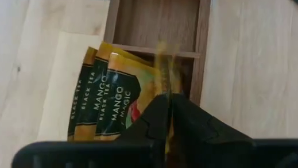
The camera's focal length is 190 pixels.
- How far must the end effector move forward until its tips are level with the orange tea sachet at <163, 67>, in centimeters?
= 2.8
